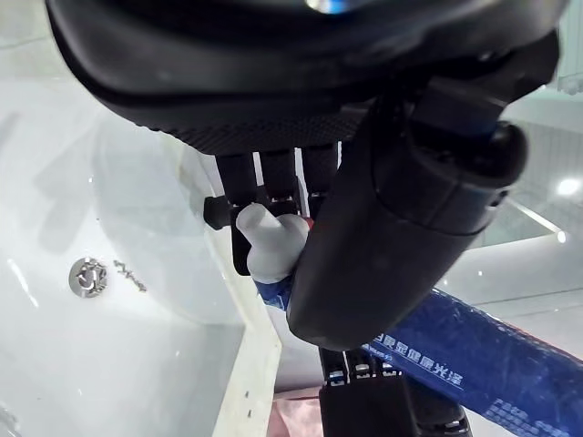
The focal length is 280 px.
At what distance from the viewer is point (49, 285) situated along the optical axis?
0.33 meters

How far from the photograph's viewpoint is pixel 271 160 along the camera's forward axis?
125mm

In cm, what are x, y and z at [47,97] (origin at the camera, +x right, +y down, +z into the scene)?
(-23.1, -12.1, 24.6)

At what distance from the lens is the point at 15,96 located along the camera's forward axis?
0.21 m

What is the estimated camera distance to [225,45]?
0.04 meters

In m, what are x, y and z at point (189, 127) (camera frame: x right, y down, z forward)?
(-0.027, -0.024, 0.064)

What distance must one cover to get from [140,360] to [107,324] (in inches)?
3.08

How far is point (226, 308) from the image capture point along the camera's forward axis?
504mm

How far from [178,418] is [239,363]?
117mm

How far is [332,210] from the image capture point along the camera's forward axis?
0.06m

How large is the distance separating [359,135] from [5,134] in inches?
13.93

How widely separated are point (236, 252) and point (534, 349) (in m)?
0.12

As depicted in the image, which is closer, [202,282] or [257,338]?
[202,282]

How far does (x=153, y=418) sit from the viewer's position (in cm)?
37.8

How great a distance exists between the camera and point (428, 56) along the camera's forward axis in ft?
0.13

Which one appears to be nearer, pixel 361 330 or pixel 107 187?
pixel 361 330

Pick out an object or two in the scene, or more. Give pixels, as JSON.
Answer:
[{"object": "white cap", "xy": [271, 243]}]

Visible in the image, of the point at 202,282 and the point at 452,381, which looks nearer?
the point at 452,381
